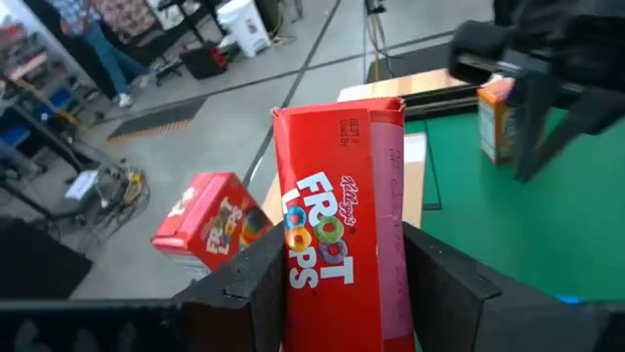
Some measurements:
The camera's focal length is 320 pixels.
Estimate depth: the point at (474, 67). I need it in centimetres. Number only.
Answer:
28.7
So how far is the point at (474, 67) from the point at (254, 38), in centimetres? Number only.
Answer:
388.2
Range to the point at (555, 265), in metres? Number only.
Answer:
0.363
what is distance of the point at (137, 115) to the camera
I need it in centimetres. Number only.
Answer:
404.4
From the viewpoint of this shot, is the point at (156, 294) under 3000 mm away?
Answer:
yes
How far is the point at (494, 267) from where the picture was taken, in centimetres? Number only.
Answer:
38.7
